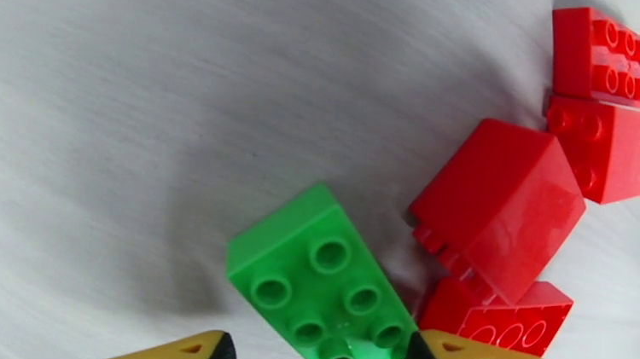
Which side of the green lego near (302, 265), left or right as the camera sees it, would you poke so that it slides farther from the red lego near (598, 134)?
Right.
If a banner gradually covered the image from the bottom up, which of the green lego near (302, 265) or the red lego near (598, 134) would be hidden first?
The green lego.
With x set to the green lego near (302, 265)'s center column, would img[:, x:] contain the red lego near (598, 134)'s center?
Yes.
